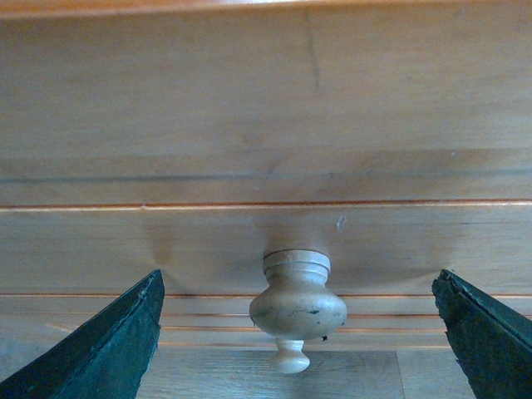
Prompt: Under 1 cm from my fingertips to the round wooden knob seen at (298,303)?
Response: no

